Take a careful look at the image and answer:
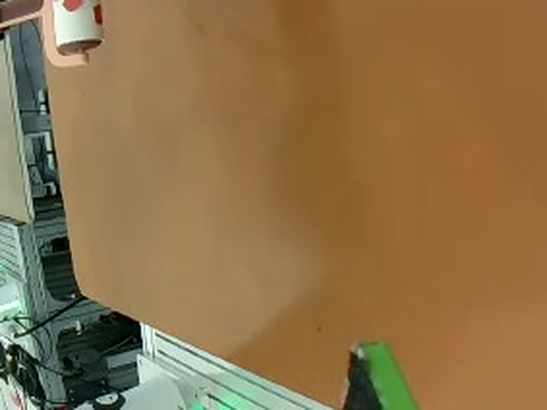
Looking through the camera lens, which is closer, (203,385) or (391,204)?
(391,204)

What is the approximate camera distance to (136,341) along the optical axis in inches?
98.15

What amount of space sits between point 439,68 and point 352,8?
9.7 centimetres

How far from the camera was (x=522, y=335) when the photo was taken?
0.439 metres

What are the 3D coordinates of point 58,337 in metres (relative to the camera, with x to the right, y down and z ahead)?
(-0.700, 0.442, 2.205)

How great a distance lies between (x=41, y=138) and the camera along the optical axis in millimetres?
1988

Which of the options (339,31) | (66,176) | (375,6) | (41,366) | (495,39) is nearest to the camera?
(495,39)

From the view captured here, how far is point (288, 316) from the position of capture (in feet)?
2.195

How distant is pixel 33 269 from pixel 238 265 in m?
1.472

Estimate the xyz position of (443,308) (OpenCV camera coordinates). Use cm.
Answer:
(12.5, 7.4, 49.7)

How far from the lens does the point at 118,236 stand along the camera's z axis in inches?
39.56

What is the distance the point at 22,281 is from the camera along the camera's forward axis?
207.4 cm

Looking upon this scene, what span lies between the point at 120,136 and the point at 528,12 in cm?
65.2

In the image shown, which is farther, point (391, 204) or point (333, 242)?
point (333, 242)

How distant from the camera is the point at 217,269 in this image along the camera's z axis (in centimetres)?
76.8

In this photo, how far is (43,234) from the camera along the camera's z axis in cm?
202.2

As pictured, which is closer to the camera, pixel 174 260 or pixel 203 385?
pixel 174 260

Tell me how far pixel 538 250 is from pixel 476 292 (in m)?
0.063

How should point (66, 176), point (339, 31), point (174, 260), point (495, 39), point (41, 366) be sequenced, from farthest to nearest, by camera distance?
point (41, 366), point (66, 176), point (174, 260), point (339, 31), point (495, 39)

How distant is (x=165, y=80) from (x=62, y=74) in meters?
0.376

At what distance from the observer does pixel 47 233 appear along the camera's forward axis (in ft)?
6.646

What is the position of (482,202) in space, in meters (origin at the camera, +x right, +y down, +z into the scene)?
(0.140, -0.002, 0.455)

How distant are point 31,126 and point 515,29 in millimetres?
1787
